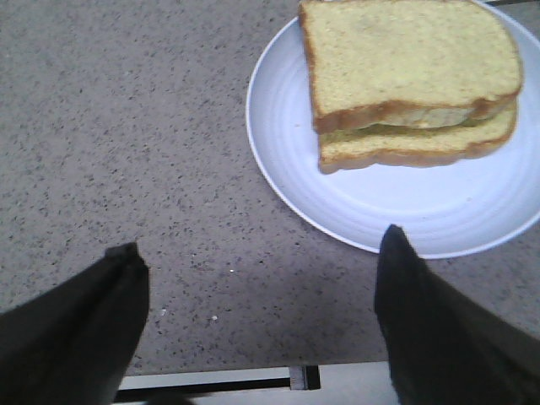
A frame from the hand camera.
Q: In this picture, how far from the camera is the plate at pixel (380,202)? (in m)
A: Roughly 0.295 metres from the viewpoint.
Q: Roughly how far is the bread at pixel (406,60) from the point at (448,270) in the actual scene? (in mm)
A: Close to 143 millimetres.
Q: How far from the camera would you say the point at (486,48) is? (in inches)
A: Its depth is about 11.1 inches.
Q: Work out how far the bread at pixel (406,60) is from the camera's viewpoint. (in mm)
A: 276 millimetres.
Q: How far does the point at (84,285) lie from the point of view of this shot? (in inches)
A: Around 3.2 inches.
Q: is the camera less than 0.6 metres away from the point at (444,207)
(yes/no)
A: Yes.
